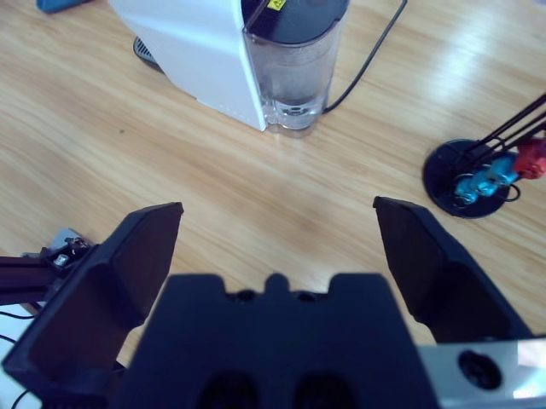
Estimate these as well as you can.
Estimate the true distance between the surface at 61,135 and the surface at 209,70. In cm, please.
30.4 centimeters.
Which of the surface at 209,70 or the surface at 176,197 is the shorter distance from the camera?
The surface at 209,70.
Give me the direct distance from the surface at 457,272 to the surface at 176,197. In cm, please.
36.7 centimeters.
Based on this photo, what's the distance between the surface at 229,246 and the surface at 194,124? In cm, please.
20.1 centimeters.
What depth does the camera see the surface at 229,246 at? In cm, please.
35.3 centimeters.
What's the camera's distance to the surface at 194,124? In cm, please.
39.6 centimeters.
